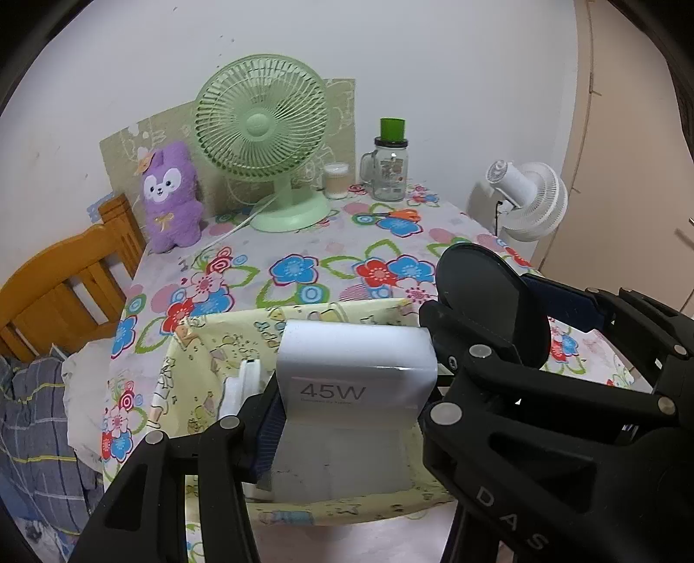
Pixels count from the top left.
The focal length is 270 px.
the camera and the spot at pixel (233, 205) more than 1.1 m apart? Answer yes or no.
no
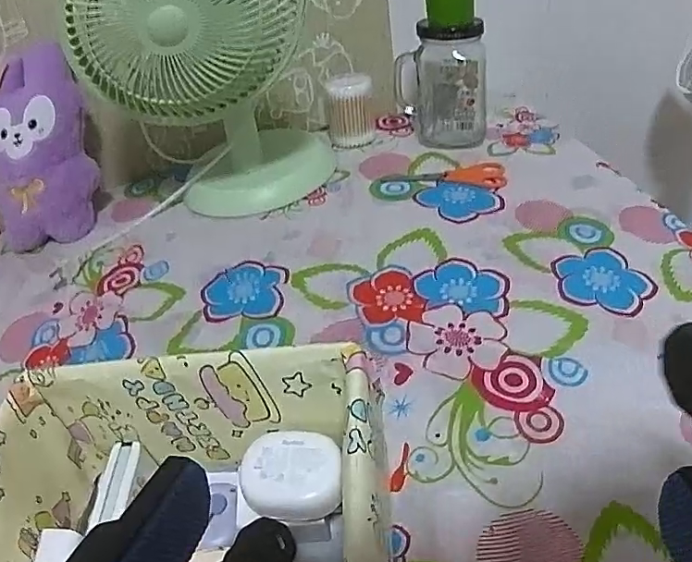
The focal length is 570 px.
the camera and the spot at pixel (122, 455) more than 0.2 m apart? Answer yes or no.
yes
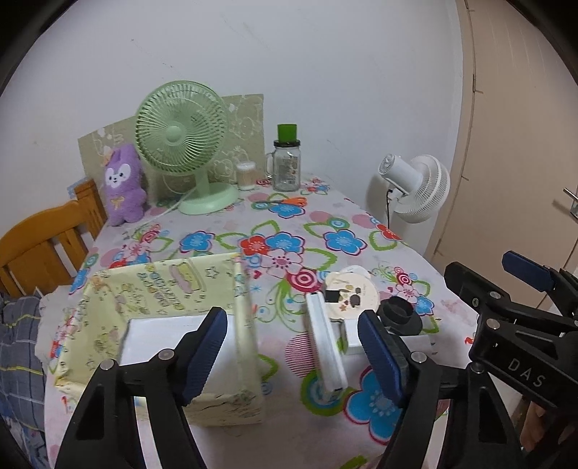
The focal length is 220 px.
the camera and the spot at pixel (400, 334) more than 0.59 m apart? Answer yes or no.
no
